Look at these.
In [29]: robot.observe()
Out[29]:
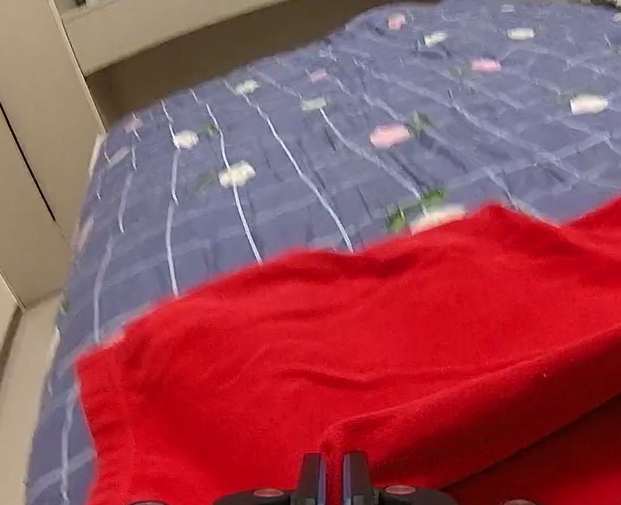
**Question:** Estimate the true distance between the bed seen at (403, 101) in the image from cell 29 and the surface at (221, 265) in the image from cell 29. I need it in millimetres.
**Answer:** 362 mm

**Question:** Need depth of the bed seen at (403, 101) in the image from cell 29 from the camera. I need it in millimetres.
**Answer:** 657 mm

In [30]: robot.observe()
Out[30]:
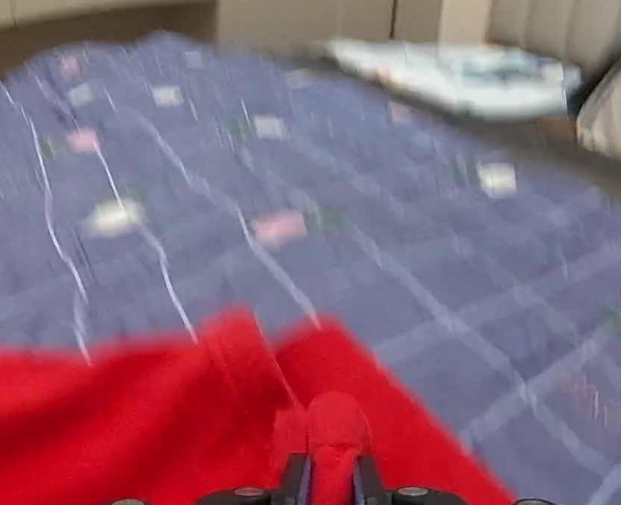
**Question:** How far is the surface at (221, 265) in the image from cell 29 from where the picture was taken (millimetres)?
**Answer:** 410 mm

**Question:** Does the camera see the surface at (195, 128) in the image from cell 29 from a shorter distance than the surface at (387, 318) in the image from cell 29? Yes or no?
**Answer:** No

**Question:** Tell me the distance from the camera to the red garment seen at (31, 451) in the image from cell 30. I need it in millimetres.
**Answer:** 185 mm

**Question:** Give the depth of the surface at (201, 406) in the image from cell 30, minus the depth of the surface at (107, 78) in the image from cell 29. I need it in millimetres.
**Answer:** -1554 mm

